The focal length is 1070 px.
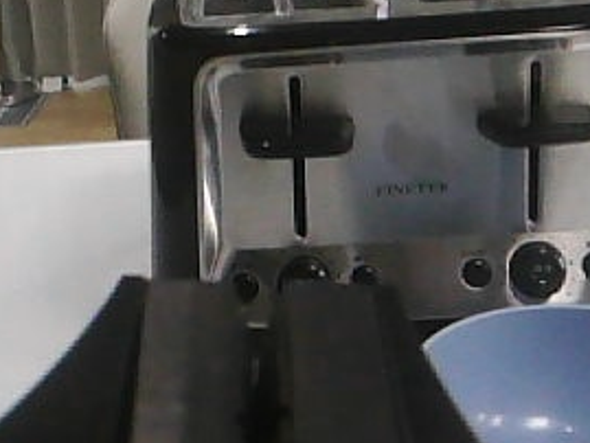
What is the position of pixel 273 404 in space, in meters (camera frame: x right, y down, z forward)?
(-0.002, 0.016, 0.097)

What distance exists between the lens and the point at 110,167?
873mm

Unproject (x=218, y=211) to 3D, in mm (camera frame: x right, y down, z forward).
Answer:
(-37, -5, 522)

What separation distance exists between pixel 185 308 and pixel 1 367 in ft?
1.600

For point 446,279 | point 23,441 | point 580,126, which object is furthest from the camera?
point 446,279

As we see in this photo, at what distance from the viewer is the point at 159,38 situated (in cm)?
51.4

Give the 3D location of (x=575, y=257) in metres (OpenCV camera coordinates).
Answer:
(0.138, 0.017, 0.541)

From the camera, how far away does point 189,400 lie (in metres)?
0.095

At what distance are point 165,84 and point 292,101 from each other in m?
0.062

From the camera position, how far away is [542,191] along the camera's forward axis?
1.744ft

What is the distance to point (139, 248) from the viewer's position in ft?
2.335

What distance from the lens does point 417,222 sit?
53.4 centimetres

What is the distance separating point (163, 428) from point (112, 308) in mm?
22

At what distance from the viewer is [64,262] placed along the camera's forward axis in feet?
2.290

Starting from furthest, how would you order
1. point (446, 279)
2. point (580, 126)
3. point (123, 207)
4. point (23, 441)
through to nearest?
point (123, 207) → point (446, 279) → point (580, 126) → point (23, 441)

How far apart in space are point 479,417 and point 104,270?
11.64 inches

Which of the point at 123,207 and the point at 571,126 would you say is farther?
the point at 123,207

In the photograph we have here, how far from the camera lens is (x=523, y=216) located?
1.760 feet

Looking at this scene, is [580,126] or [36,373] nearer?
[580,126]

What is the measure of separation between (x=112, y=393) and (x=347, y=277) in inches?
17.57

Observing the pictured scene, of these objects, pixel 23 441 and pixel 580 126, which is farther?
pixel 580 126

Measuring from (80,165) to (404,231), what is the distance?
16.52 inches

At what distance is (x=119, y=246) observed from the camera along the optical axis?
28.25 inches
